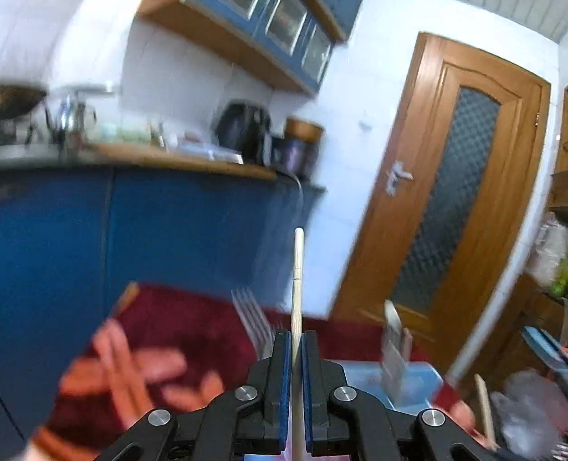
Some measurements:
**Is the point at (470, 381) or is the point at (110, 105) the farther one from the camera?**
the point at (470, 381)

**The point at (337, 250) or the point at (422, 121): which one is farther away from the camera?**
the point at (337, 250)

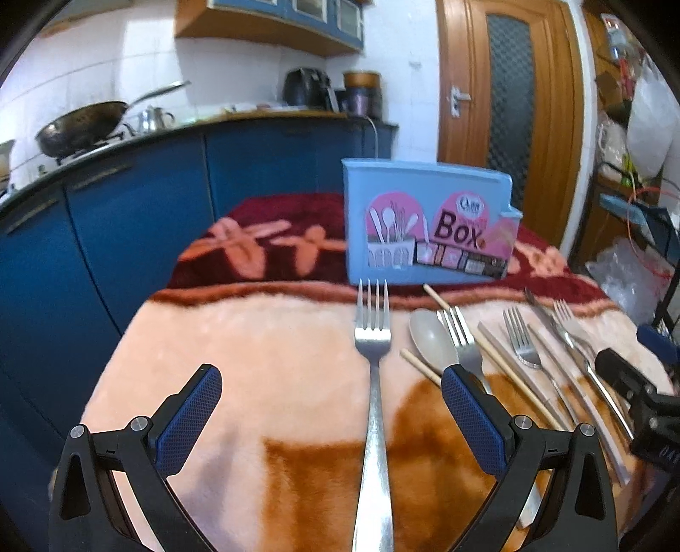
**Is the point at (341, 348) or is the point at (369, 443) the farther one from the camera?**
the point at (341, 348)

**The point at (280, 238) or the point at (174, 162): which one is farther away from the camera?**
the point at (174, 162)

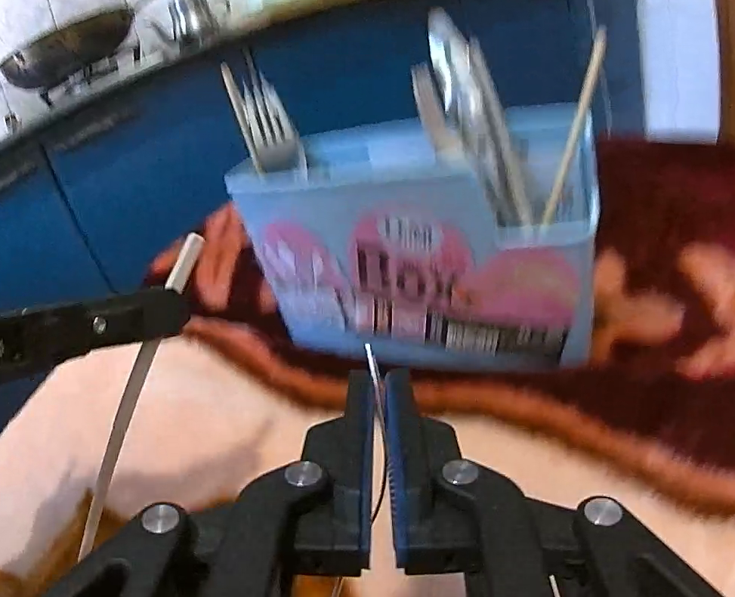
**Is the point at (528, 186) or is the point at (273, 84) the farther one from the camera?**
the point at (273, 84)

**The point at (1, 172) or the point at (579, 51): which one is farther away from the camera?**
the point at (579, 51)

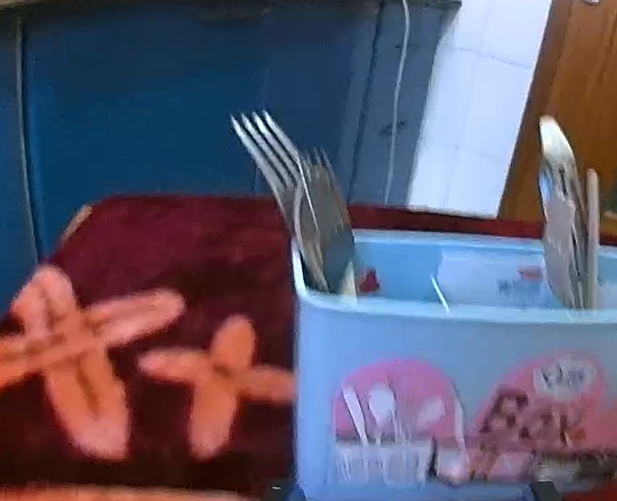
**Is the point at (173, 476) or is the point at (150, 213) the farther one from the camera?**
the point at (150, 213)

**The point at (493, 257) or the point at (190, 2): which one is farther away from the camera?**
the point at (190, 2)

